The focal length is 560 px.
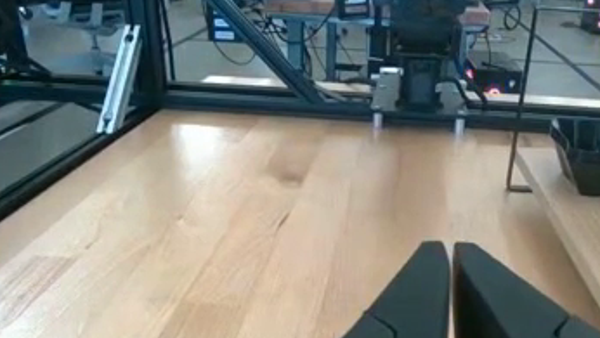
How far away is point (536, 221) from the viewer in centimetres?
48.9

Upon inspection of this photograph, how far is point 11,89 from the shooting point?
816mm

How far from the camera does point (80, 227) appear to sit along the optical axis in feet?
1.621

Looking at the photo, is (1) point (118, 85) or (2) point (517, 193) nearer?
(2) point (517, 193)

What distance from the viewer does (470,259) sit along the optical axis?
9.3 centimetres

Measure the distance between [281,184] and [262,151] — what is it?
3.29 inches

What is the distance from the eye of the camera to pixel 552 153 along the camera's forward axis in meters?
0.577

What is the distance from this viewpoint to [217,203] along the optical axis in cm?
52.9

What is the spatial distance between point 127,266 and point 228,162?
19.5 cm

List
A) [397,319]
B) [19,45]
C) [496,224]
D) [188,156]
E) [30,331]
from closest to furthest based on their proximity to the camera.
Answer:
[397,319] < [30,331] < [496,224] < [188,156] < [19,45]

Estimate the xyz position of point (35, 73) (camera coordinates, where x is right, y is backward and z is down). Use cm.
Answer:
(-34.9, -82.4, -12.8)

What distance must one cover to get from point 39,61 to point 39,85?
63 mm

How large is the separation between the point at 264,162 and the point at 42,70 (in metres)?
0.396

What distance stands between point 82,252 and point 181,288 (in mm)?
98

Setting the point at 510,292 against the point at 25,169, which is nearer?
the point at 510,292

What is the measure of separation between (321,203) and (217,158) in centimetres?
14.6

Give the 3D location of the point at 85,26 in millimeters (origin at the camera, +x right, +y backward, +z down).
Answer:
(-288, -833, -195)

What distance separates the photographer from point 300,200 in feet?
1.743

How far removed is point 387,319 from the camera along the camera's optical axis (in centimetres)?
7.2

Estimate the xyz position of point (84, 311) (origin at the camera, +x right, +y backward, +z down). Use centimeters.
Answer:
(-14.0, -39.5, 9.4)

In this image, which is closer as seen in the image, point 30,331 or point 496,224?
point 30,331

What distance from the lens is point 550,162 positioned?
1.831 feet

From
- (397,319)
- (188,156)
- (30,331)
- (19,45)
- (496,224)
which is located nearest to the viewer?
(397,319)
